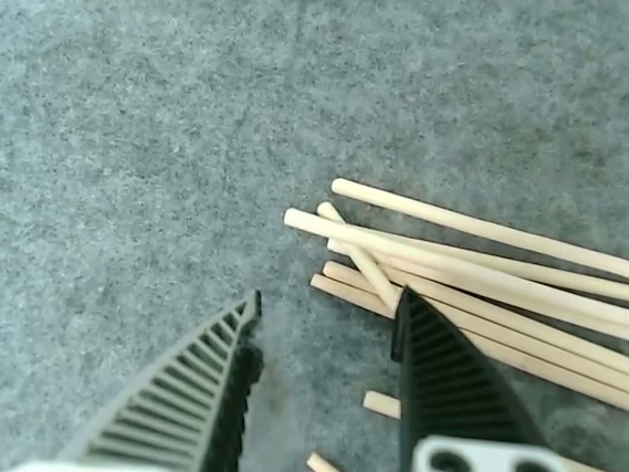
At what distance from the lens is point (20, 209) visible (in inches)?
6.28

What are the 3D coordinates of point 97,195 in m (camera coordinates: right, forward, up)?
(-0.069, 0.159, 0.013)

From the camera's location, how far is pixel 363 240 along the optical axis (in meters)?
0.15

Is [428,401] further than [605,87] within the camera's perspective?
No

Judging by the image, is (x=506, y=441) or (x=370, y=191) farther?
(x=370, y=191)

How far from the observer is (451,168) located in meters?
0.16

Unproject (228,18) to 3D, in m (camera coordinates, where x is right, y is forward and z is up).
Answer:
(-0.028, 0.163, 0.071)

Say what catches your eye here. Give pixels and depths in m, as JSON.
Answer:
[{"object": "chopsticks", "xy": [496, 272], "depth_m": 0.147}]

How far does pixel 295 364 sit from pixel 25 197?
101 millimetres

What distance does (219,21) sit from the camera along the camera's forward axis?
0.535ft

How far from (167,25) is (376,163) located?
0.265 feet

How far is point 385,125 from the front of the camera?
0.530ft

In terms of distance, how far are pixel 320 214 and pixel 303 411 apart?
0.06 metres

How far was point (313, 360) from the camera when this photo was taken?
156 millimetres

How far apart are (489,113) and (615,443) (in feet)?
0.35

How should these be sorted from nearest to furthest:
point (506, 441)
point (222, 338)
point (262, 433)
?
point (506, 441)
point (222, 338)
point (262, 433)

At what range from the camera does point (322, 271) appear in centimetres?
15.7

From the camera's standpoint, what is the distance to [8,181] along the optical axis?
0.16m
